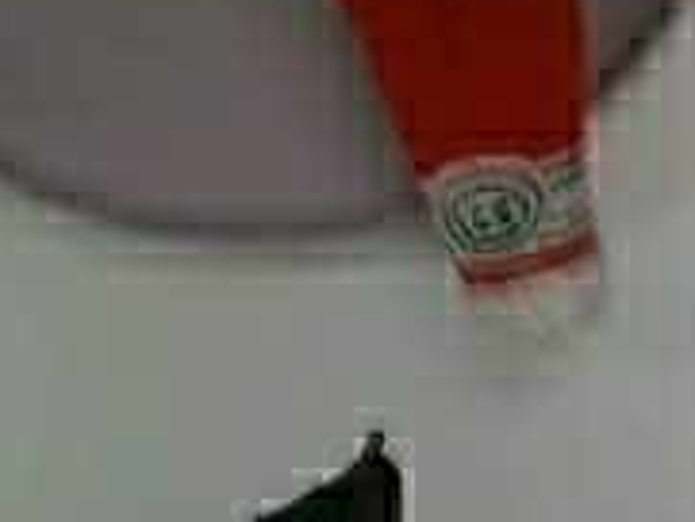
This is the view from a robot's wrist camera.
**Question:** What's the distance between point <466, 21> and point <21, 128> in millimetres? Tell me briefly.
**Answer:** I get 116 millimetres.

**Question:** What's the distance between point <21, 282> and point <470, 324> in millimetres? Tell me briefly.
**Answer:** I get 113 millimetres.

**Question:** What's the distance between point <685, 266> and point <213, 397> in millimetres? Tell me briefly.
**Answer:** I get 122 millimetres.

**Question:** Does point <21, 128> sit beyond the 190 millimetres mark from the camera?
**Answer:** yes

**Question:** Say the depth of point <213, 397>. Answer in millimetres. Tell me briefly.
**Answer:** Roughly 295 millimetres.

